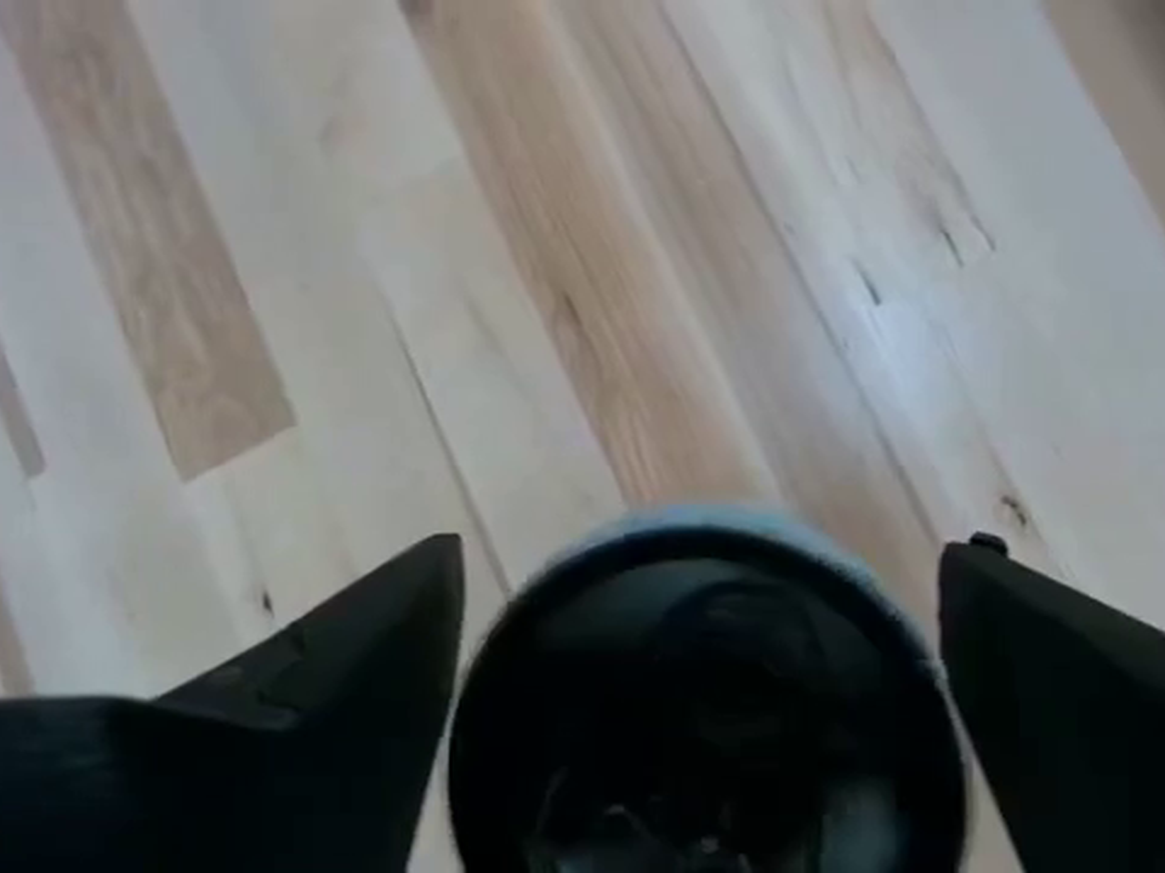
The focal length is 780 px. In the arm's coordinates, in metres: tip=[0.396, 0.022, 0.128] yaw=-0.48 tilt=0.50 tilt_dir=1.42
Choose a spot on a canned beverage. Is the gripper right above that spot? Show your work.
Canned beverage: at (702, 692)
Where the gripper would land: (711, 575)
Offset right in the picture ≈ -0.001 m
Offset up in the picture ≈ -0.014 m
Picture right, in the arm's axes = (cos(yaw), sin(yaw)) = (cos(-0.48), sin(-0.48)) = (0.887, -0.462)
Picture up, in the arm's axes = (-sin(yaw), cos(yaw)) = (0.462, 0.887)
Move = offset right × picture right + offset up × picture up = -0.001 × (0.887, -0.462) + (-0.014) × (0.462, 0.887) = (-0.007, -0.012) m
Goal = tip + move = (0.396, 0.022) + (-0.007, -0.012) = (0.389, 0.010) m
Length of the move = √((-0.007)² + (-0.012)²) = 0.014 m
Lined up (within 0.02 m)? 0.014 < 0.02, so yes
